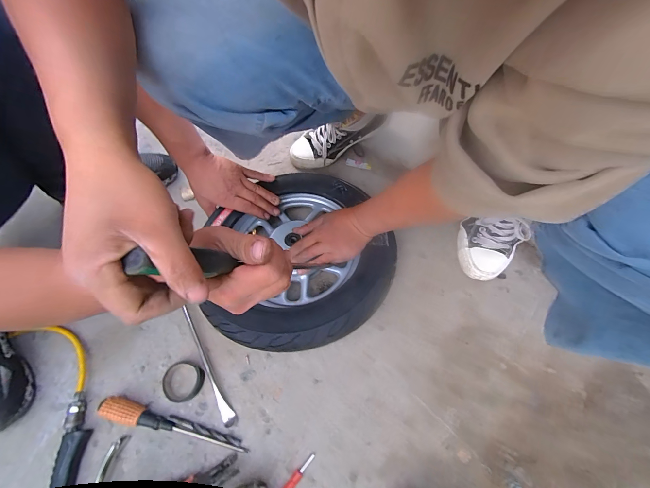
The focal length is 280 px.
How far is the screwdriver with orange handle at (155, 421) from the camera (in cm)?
42.8
